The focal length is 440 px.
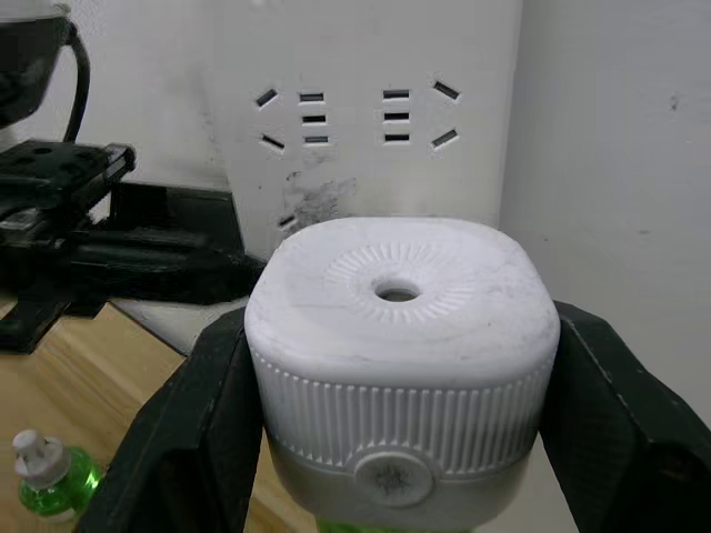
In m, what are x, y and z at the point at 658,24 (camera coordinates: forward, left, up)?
(0.114, -0.081, 0.065)

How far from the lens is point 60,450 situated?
0.878 feet

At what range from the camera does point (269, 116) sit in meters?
0.108

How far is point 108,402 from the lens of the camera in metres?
0.365

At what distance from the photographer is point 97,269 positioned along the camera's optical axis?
12.9 cm

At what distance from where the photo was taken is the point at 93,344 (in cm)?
41.2

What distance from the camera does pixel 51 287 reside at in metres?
0.130

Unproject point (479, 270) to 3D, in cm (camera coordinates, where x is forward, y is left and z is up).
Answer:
(8.6, -2.4, -0.1)

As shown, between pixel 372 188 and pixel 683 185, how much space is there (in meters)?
0.098

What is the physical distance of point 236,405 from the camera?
2.72 inches

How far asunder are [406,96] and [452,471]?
8.0 cm

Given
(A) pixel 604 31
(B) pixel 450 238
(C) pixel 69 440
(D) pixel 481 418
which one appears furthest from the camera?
(C) pixel 69 440

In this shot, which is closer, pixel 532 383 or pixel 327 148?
pixel 532 383

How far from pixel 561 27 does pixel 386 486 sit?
12.3 cm

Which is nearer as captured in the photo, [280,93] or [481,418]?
[481,418]

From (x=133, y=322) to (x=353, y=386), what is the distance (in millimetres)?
440

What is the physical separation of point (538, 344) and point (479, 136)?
2.47 inches

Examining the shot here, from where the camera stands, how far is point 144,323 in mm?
448

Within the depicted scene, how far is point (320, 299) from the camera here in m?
0.077

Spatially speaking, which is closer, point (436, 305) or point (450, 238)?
point (436, 305)

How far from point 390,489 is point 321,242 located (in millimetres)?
51

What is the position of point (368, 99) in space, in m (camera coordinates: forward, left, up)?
(0.101, -0.003, 0.039)

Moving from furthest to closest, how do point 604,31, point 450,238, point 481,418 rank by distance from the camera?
point 604,31 > point 450,238 > point 481,418
